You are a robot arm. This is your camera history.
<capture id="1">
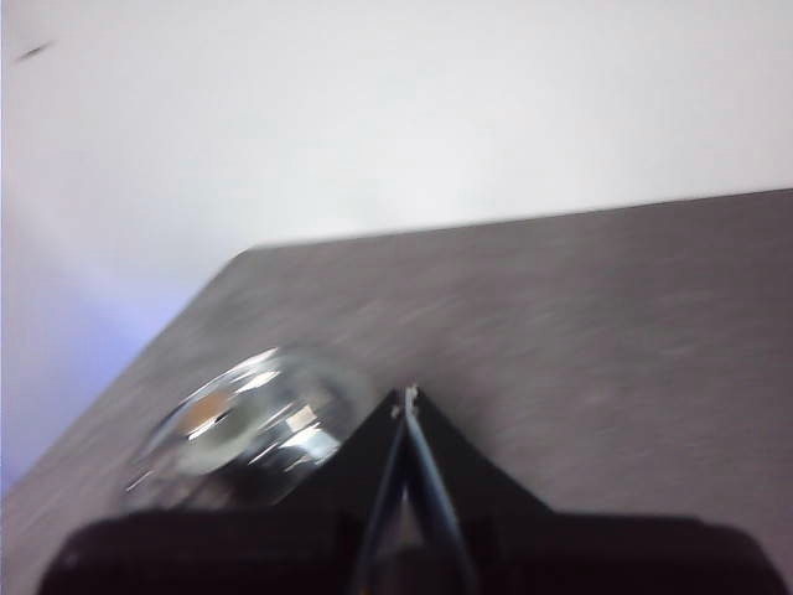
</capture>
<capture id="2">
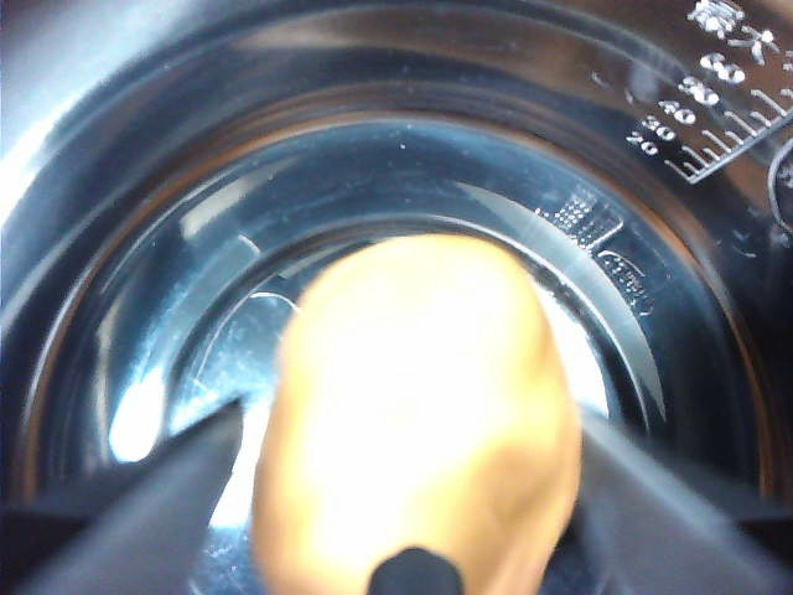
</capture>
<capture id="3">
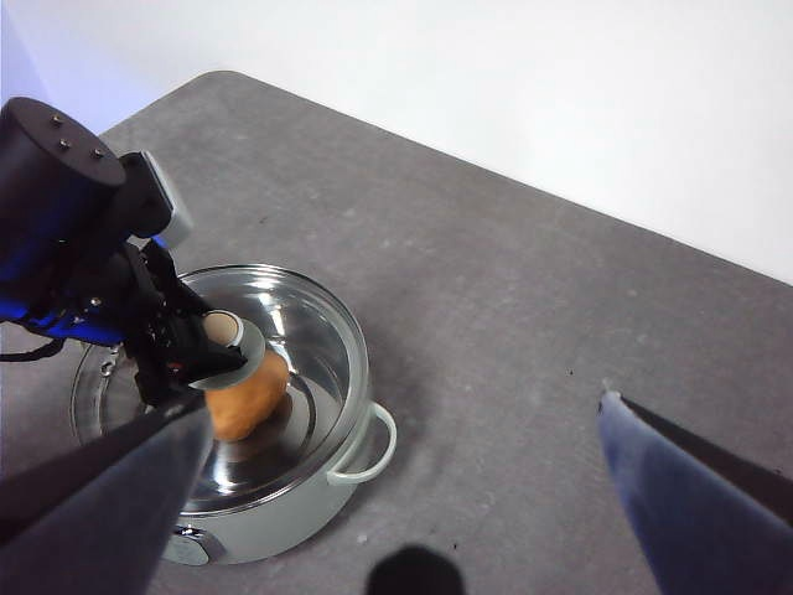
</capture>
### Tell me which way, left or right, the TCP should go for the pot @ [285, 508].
left

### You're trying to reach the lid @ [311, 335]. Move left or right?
left

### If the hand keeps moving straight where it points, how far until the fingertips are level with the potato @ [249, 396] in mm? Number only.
318

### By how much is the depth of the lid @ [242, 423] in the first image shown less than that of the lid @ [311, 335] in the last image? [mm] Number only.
107

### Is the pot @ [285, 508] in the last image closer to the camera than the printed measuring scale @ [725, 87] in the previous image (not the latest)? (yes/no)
No

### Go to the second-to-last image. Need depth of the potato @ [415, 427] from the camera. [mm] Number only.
93

